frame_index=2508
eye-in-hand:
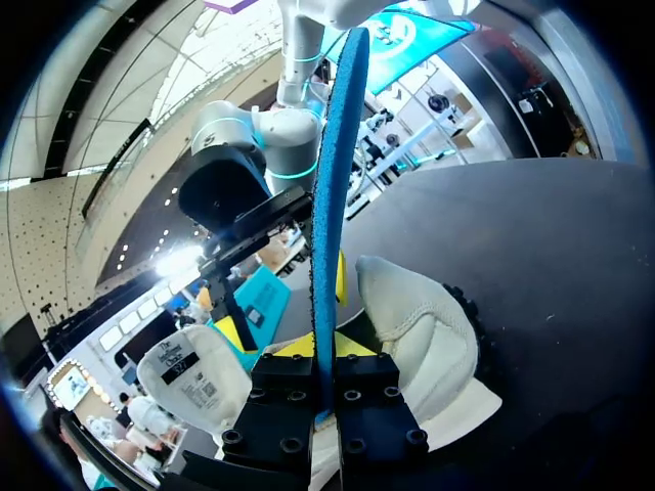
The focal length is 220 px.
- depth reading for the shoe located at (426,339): 85 mm
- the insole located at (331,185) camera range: 64 mm
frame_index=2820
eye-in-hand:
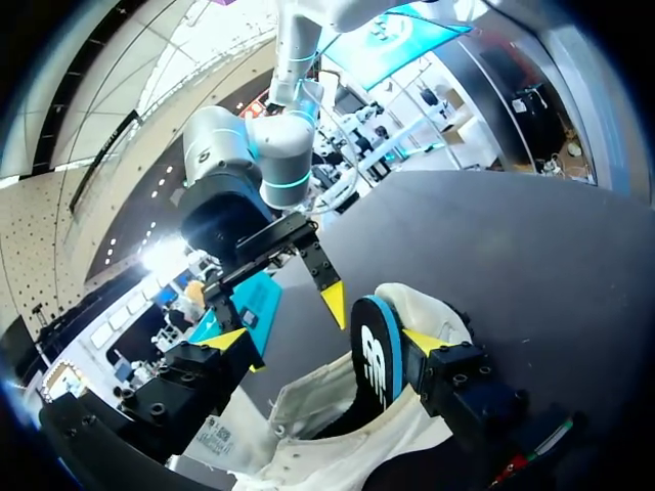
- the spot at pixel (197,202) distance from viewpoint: 137 mm
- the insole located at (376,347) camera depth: 112 mm
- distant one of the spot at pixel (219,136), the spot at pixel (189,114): The spot at pixel (189,114)
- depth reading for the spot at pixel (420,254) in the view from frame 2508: 309 mm
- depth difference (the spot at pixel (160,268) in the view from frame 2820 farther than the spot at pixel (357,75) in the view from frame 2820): 3992 mm
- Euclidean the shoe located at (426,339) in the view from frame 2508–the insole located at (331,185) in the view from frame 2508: 77 mm
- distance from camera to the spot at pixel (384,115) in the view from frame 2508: 2440 mm
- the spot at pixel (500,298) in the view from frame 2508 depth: 140 mm
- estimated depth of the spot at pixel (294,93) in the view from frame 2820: 508 mm
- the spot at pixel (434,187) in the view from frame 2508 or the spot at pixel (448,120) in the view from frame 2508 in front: The spot at pixel (434,187) in the view from frame 2508
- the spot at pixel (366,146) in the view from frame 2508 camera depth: 2843 mm
